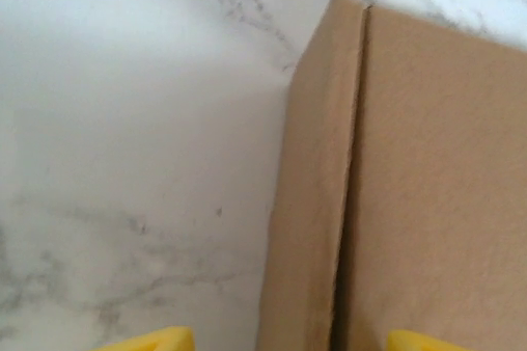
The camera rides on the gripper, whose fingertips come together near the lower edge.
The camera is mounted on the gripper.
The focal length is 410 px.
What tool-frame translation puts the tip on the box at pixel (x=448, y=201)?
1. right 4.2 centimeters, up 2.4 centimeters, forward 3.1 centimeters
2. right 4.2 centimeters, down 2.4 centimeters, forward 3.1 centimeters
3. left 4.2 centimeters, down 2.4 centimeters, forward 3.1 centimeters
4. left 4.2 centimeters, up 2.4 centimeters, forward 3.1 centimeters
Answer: 1.
